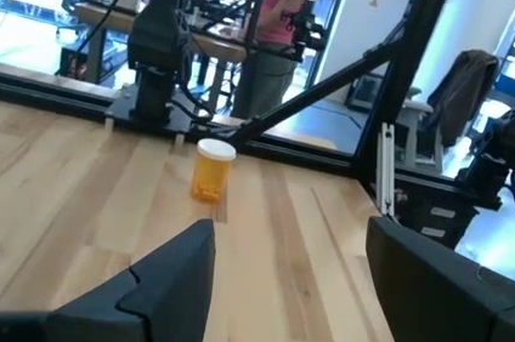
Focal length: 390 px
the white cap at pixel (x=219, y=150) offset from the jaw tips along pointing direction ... 13.3in
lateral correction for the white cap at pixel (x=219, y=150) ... left
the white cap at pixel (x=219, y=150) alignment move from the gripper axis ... left: 2.0in, down: 3.2in
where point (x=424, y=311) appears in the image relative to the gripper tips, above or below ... below
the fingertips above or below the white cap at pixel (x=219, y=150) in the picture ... below
